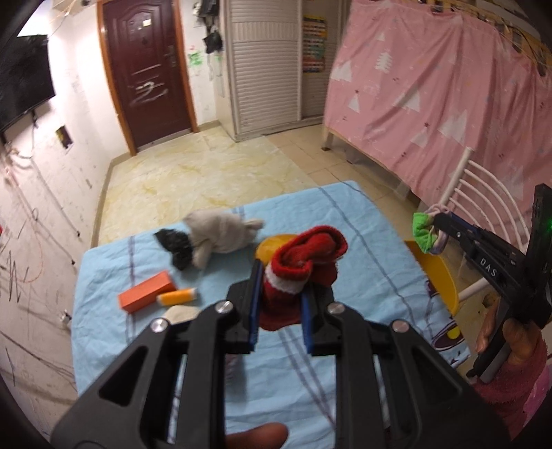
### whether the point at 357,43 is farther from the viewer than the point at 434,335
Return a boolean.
True

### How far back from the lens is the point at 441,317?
8.6 inches.

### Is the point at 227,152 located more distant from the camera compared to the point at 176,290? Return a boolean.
True

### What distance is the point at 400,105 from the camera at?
43.3 inches.

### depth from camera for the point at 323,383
7.1 inches.

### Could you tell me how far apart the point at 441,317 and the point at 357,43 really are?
69.3 inches.

